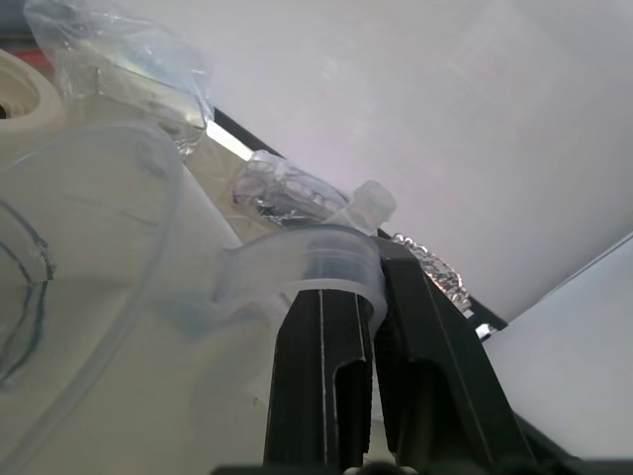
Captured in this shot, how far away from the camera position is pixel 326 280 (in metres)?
0.069

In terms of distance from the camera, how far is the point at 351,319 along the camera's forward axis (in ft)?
0.211

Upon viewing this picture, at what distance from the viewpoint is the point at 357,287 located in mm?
69

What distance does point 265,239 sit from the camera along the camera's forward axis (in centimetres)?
8.4

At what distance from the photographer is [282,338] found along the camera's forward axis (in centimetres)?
6.3

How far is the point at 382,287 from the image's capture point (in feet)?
0.237

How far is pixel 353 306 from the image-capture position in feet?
0.219

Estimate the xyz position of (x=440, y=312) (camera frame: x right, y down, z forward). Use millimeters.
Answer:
(22, 13, 68)

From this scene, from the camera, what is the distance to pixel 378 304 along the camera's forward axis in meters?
0.069

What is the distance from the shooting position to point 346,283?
0.069 meters

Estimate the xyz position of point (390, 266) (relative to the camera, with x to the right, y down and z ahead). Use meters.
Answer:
(0.015, 0.006, 0.077)

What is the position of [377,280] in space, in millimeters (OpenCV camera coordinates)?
(11, 8, 72)
